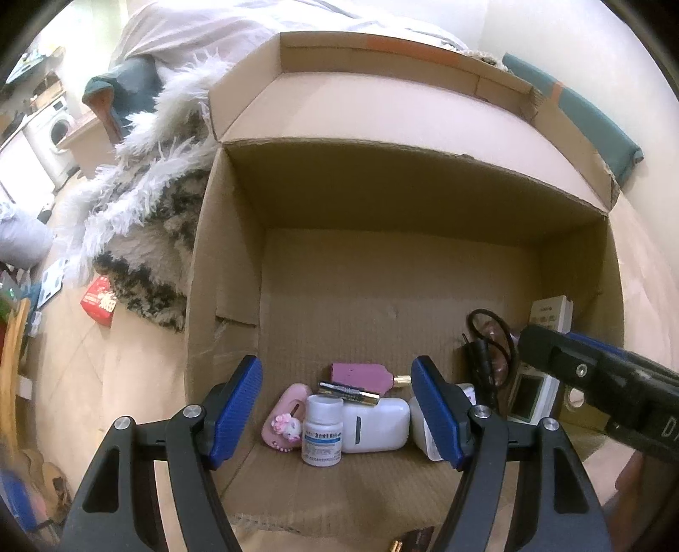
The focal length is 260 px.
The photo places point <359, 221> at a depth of 7.4 inches.
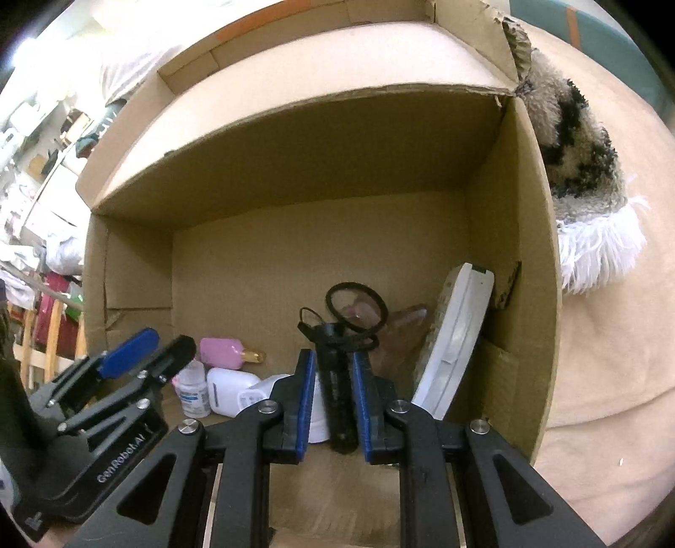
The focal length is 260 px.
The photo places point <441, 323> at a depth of 4.7 inches.
